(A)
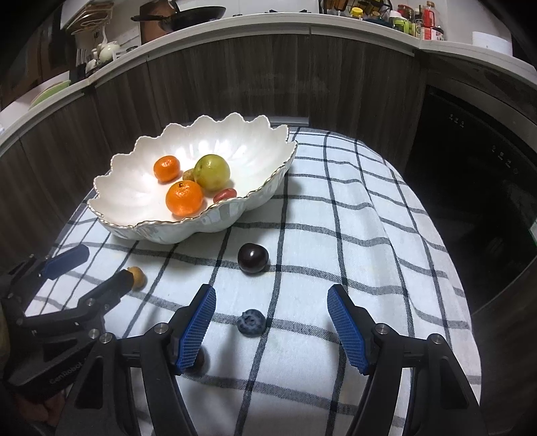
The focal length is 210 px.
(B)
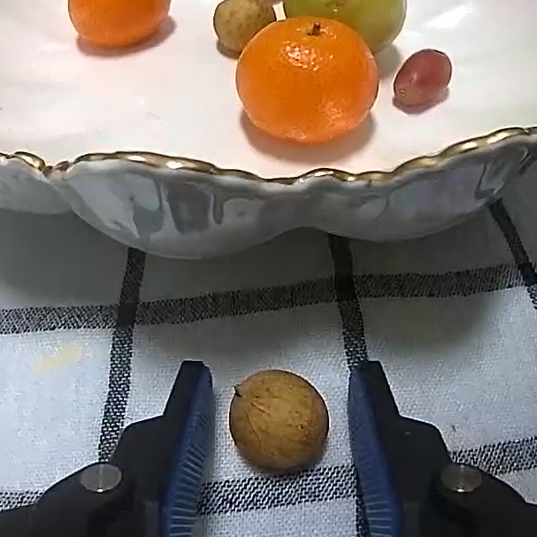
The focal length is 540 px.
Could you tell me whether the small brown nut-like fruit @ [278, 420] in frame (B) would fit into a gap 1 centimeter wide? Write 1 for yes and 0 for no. 0
